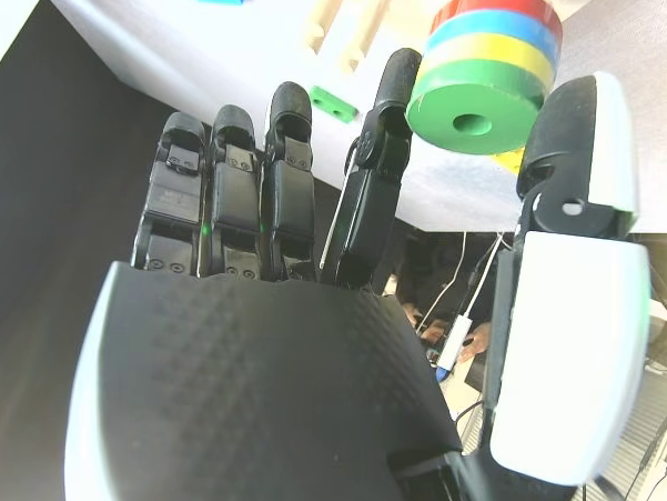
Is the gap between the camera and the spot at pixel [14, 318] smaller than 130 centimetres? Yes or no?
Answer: Yes
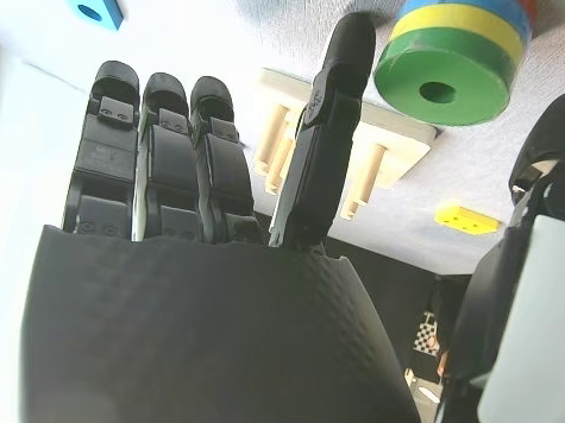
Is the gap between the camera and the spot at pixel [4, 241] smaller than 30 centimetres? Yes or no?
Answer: No
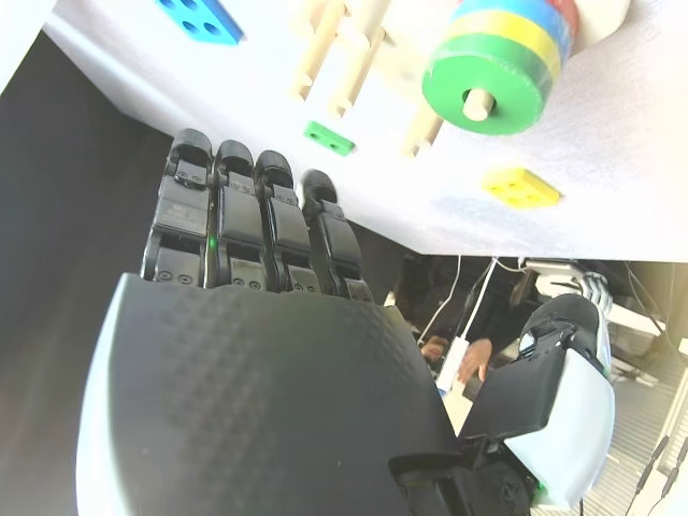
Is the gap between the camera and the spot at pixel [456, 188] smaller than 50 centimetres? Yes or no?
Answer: Yes
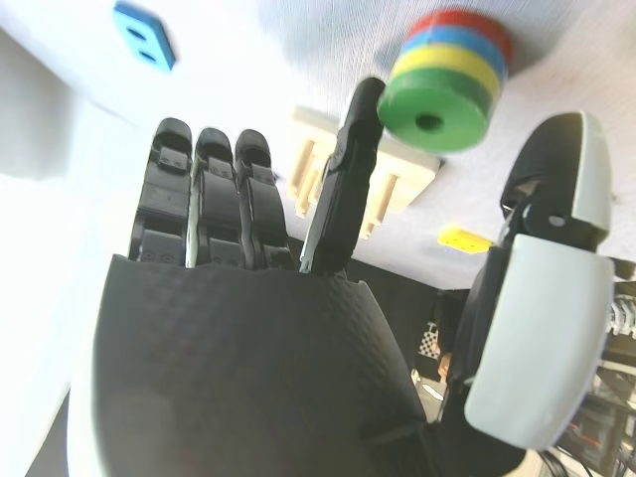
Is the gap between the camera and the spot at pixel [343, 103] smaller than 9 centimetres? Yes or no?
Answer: No
